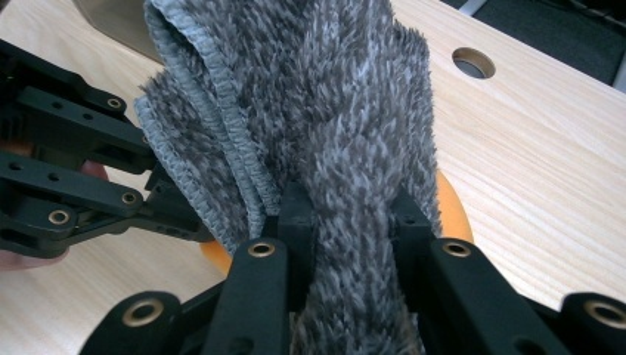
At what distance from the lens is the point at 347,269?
7.1cm

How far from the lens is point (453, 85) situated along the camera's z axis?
328 mm

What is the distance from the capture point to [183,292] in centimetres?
19.7

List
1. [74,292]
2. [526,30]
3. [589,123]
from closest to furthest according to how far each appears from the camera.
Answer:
1. [74,292]
2. [589,123]
3. [526,30]

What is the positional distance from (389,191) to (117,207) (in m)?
0.098

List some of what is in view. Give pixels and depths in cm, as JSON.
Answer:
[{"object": "grey fuzzy cloth", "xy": [325, 95], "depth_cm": 8.0}]

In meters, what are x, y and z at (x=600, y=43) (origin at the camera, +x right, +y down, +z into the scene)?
(1.483, -0.688, 1.647)

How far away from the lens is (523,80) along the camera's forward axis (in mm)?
350

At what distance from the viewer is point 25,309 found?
0.181 meters

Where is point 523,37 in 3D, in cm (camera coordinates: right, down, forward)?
(104.1, -68.8, 157.1)

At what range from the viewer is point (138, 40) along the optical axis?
0.272 metres

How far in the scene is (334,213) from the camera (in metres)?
0.075

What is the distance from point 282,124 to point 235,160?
1.7 centimetres

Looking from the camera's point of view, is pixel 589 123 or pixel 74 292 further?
pixel 589 123

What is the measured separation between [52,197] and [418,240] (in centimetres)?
11.8

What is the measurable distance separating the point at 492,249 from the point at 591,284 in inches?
3.05

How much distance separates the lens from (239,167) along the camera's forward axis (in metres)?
0.094

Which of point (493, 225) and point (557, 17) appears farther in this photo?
point (557, 17)
